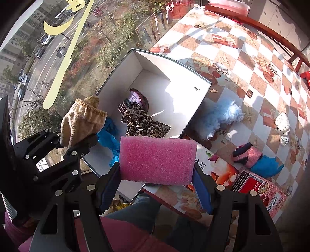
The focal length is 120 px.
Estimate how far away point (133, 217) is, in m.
0.333
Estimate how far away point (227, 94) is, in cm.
27.2
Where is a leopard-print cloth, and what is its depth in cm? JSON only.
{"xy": [143, 121], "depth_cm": 25.8}
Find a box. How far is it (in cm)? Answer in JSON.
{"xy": [174, 64], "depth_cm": 22.0}
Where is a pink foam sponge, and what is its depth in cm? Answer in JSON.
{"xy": [157, 161], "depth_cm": 10.1}
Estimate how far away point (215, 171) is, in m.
0.210
